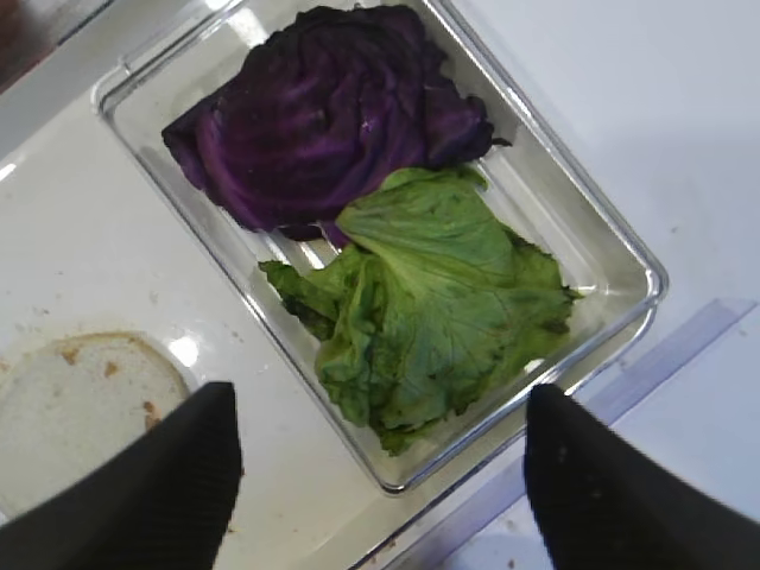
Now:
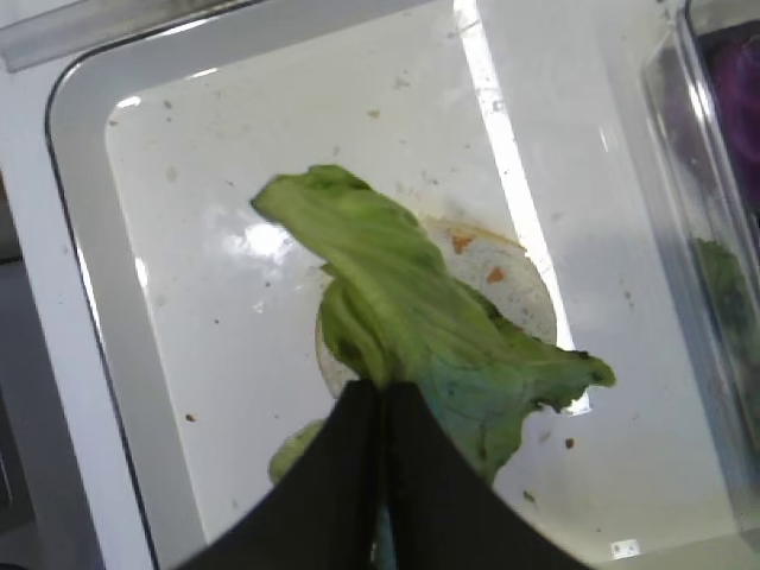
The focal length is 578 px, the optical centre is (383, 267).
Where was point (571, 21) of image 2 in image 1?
[100, 143]
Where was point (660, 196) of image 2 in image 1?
[225, 247]
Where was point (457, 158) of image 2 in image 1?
[57, 284]
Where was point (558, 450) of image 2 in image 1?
hidden
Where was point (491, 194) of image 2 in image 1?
[95, 301]
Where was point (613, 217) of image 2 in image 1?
[198, 279]
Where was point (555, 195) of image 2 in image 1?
[146, 281]
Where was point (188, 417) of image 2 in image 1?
out of view
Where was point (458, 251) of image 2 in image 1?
[71, 363]
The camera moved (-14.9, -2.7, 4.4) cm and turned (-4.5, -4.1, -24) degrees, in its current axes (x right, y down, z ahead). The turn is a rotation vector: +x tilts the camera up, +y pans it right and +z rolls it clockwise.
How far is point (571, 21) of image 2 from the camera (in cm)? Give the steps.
Match in image 1: (100, 143)
Lens distortion: small
With the camera's turn undone = (100, 143) rotated by (4.5, 4.1, 24) degrees = (225, 3)
Shift in x = 225 - 571 = -346 px
Pixels from centre = 225 - 383 = -158 px
Depth = (focal length * move right - pixels from centre * move ahead) / shift = (578 * (-14.9) - (-158) * 4.4) / (-346) = (-8612.2 - (-695.2)) / (-346) = -7917 / (-346) = 22.9 cm
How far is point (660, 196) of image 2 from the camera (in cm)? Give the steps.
Match in image 1: (225, 247)
Lens distortion: small
With the camera's turn undone = (225, 247) rotated by (4.5, 4.1, 24) degrees = (297, 149)
Shift in x = 297 - 660 = -363 px
Pixels from centre = 297 - 383 = -86 px
Depth = (focal length * move right - pixels from centre * move ahead) / shift = (578 * (-14.9) - (-86) * 4.4) / (-363) = (-8612.2 - (-378.4)) / (-363) = -8233.8 / (-363) = 22.7 cm
